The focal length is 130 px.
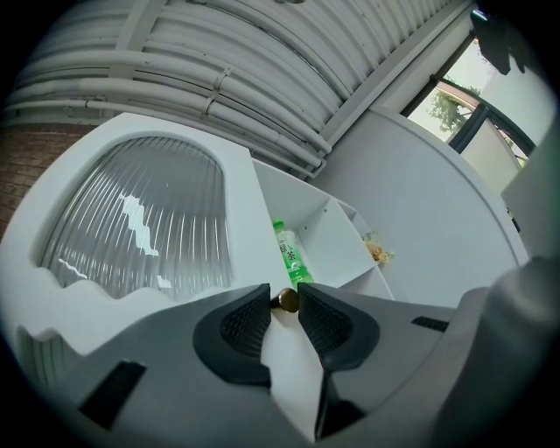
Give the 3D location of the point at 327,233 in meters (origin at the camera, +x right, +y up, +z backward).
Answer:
(0.190, -0.048, -0.531)

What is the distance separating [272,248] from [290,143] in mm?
972

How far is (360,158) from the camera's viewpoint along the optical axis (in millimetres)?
1027

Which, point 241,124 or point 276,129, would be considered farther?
point 276,129

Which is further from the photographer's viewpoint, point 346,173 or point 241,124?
point 346,173

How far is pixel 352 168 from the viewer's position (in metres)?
1.088

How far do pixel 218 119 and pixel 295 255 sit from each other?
886mm

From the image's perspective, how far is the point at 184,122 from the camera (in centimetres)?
58.0

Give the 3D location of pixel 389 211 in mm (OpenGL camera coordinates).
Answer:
(788, 75, -810)

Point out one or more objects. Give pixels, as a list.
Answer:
- small brass door knob (287, 299)

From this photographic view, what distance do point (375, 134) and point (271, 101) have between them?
956mm

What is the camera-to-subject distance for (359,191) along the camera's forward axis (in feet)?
3.335

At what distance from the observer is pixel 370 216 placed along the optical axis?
0.917m

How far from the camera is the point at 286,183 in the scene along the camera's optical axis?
405mm

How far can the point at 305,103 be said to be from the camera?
1.021 metres

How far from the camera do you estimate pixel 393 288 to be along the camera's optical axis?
0.690 m

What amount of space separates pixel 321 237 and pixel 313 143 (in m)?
0.797

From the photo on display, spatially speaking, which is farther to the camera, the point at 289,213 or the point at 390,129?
the point at 390,129
